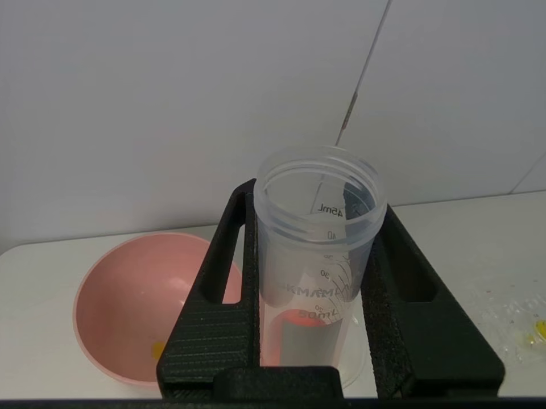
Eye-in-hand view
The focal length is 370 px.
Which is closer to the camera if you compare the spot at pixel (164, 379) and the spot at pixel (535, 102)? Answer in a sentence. The spot at pixel (164, 379) is in front.
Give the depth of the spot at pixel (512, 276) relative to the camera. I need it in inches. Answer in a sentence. The spot at pixel (512, 276) sits about 20.4 in away.
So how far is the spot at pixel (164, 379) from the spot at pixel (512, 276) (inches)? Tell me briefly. 23.0 in or so.
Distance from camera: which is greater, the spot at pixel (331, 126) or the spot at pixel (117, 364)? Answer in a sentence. I'd go with the spot at pixel (331, 126).
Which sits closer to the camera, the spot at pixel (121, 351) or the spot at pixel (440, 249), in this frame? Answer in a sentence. It's the spot at pixel (121, 351).
